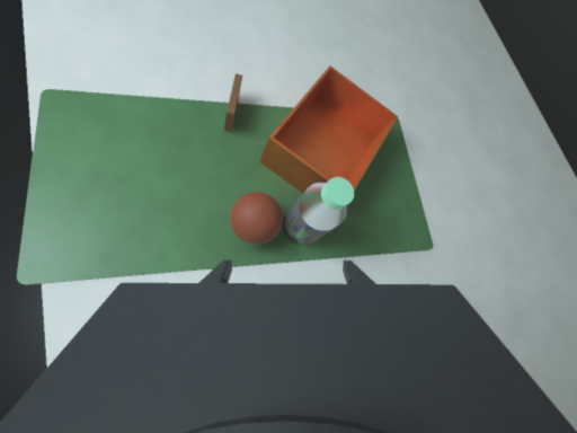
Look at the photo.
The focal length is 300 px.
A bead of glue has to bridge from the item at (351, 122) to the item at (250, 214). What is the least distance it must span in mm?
51 millimetres.
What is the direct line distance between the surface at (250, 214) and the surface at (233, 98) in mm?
166 millimetres.
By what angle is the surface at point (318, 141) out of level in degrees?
0°.
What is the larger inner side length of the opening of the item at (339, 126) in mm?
155 millimetres.
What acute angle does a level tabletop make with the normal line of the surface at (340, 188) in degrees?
90°.
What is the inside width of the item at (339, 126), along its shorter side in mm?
116 millimetres.
